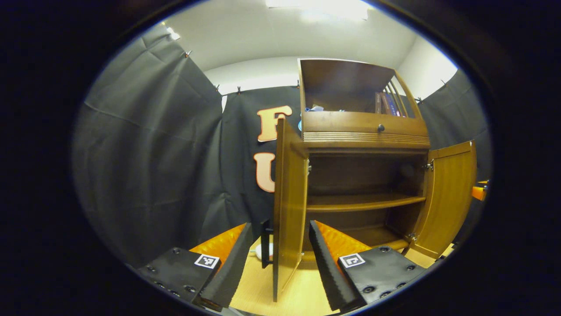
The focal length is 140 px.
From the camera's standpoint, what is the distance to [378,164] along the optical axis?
654 mm

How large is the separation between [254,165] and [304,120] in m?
0.697

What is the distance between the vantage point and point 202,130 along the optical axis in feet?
2.830

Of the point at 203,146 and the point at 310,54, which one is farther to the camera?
the point at 310,54

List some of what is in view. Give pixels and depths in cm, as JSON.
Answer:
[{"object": "shoe cabinet", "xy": [363, 131], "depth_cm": 43.4}]

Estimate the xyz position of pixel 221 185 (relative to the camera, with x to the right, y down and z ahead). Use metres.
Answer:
(-0.455, 0.230, 1.010)

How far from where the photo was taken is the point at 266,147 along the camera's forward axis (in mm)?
1078

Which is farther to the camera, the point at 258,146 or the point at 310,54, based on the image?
the point at 310,54

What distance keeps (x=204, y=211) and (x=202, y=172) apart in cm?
30.4

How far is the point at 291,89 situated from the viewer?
3.741 feet

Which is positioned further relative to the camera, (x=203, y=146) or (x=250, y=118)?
(x=250, y=118)

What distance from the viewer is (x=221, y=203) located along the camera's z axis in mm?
945

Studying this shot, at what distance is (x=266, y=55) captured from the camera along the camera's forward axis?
5.423 feet

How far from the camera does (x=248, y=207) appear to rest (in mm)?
1097

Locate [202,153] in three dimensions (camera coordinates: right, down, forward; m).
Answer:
(-0.540, -0.048, 0.876)

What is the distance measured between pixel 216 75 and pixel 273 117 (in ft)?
5.812

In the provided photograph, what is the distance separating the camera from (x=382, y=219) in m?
0.683

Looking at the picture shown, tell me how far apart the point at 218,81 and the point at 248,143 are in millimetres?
1675
